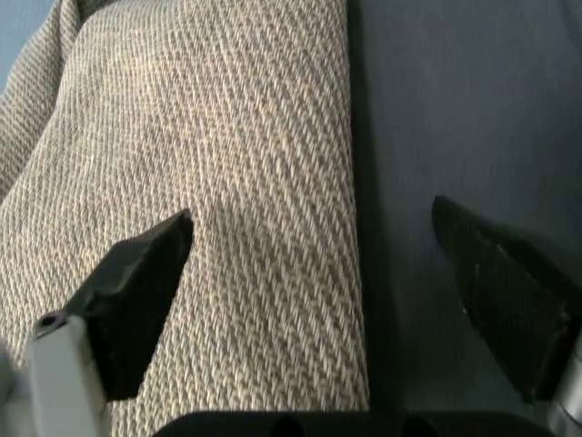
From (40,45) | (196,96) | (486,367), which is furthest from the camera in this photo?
(40,45)

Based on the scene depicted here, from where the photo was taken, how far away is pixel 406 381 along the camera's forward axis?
0.123 meters

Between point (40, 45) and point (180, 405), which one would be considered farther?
point (40, 45)

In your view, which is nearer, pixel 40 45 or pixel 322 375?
pixel 322 375

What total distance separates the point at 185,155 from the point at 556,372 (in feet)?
0.517

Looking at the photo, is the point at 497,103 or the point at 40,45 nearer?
the point at 497,103

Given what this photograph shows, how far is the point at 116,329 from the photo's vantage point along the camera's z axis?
0.077 metres

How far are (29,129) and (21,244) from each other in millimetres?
89

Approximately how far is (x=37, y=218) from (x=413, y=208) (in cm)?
22.0

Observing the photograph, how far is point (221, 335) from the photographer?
12.9 centimetres

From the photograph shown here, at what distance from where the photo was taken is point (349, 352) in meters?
0.117

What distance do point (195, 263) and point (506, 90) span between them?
146 mm

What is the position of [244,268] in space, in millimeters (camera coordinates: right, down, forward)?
(-20, 16, 133)

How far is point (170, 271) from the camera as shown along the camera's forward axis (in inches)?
4.23

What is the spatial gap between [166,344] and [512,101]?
16.8cm

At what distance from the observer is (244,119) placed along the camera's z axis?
0.149 metres

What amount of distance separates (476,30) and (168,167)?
15.7 centimetres

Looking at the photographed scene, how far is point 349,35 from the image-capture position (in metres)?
0.163

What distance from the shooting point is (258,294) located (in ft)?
0.424

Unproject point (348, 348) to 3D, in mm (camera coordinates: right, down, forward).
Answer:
(24, 38, 117)

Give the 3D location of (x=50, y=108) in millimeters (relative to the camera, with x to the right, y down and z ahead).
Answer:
(-193, -68, 235)

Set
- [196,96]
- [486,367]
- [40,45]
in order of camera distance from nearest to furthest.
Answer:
[486,367] → [196,96] → [40,45]

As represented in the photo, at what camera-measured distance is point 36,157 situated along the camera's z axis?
20.3cm
